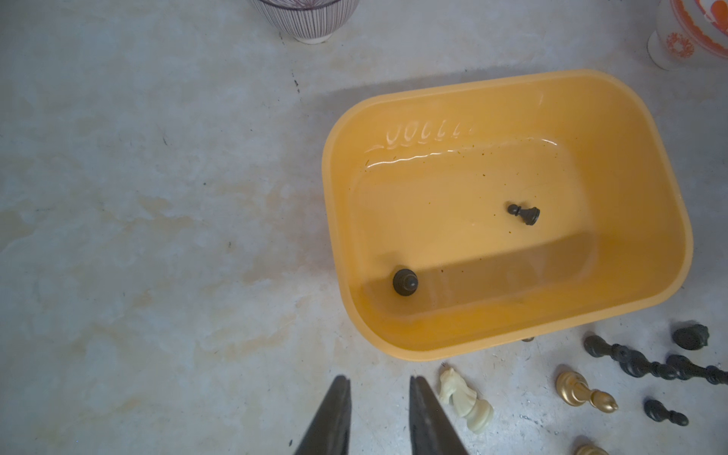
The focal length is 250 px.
What left-right and up-down translation of the end effector aligns it with the black pawn at (656, 410), leaving depth alone in centimeters? Reply in plain English.
Answer:
23.8 centimetres to the right and 12.6 centimetres down to line up with the black pawn at (656, 410).
How much approach distance remains between the fingertips and the black pawn at (656, 410) in centimeters? Answer in a sentence.
Answer:
The black pawn at (656, 410) is 6.5 centimetres ahead.
